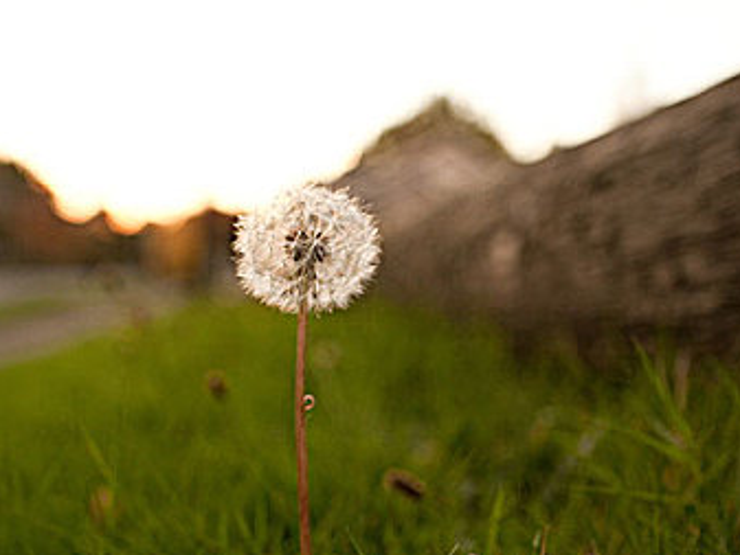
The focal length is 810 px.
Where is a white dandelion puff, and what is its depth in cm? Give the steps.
Pixel: (308, 251)
Edges: (238, 264), (378, 235)
Apparent size = √((378 - 238)² + (264 - 235)²) = 143 px
Actual size ≈ 4.5 cm
Depth = focal length · actual size / apparent size = 810 · 4.5 / 143 = 25.5 cm
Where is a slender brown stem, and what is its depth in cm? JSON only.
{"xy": [301, 494], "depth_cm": 23.8}
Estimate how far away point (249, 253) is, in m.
0.26
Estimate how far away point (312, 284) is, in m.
0.25
